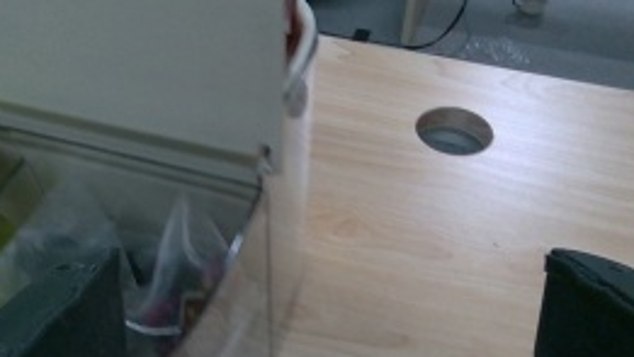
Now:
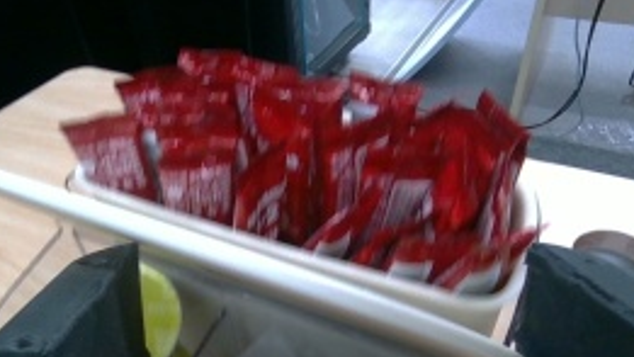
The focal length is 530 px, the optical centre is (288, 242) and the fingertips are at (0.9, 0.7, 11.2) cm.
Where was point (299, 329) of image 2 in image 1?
[95, 170]
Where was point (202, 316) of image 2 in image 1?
out of view
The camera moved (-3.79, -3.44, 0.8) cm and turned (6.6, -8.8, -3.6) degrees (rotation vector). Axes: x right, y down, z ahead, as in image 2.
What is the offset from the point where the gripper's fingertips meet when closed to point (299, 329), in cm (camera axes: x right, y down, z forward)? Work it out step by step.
In image 1: (95, 170)
Lens distortion: small
With the camera's turn undone = (95, 170) rotated by (-6.6, 8.8, 3.6) degrees = (187, 224)
Parallax in x = 187 - 299 = -112 px
Pixels from centre = 187 - 288 = -101 px
Depth = (focal length * move right - pixels from centre * move ahead) / parallax = (530 * (-3.79) - (-101) * 0.8) / (-112) = (-2008.7 - (-80.8)) / (-112) = -1927.9 / (-112) = 17.2 cm
Right of the camera = (x - centre x) * depth / focal length = (299 - 288) * 17.2 / 530 = 0.4 cm
Down from the camera = (y - centre y) * depth / focal length = (329 - 242) * 17.2 / 530 = 2.8 cm
From the fingertips = (right, down, depth) - fingertips = (0.4, 2.8, 17.2) - (0.9, 0.7, 11.2) = (-0.5, 2.1, 6.0) cm
Between the fingers? no
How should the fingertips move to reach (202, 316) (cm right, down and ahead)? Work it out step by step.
In image 1: out of view, so can't triangulate
Depth by eye ~ 18.1 cm
Right of the camera = (x - centre x) * depth / focal length = (202 - 288) * 18.1 / 530 = -2.9 cm
Down from the camera = (y - centre y) * depth / focal length = (316 - 242) * 18.1 / 530 = 2.5 cm
From the fingertips = (right, down, depth) - fingertips = (-2.9, 2.5, 18.1) - (0.9, 0.7, 11.2) = (-3.8, 1.8, 6.9) cm
Between the fingers? no
